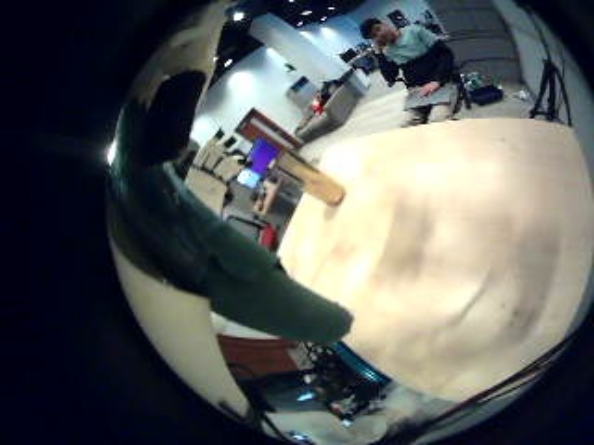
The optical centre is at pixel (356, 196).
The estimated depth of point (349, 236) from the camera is 0.447m.
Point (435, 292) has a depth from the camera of 0.230m.
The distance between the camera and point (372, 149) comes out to 0.592m.
